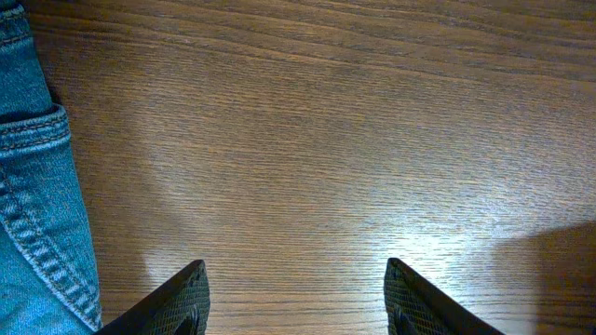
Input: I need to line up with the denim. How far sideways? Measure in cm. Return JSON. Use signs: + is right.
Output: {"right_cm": -11.7}
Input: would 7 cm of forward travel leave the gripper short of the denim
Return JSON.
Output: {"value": false}
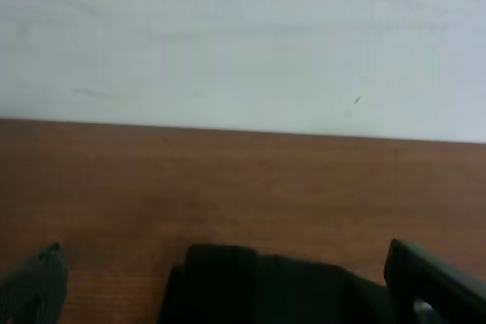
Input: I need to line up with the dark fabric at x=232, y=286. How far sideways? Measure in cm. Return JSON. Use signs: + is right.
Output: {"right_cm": 0.3}
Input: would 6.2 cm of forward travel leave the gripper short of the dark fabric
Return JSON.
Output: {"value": false}
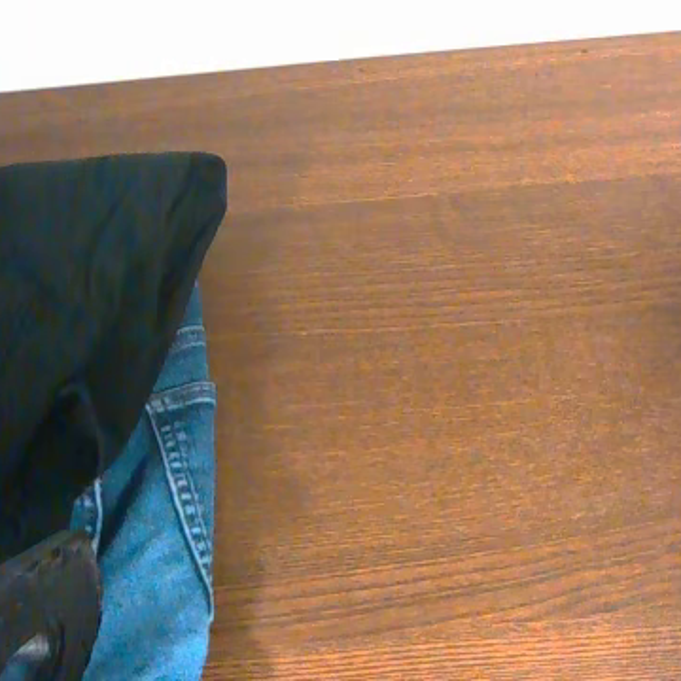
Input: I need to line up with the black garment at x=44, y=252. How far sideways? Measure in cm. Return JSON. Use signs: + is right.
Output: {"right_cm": -18.0}
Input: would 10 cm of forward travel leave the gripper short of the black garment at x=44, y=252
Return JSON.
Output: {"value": true}
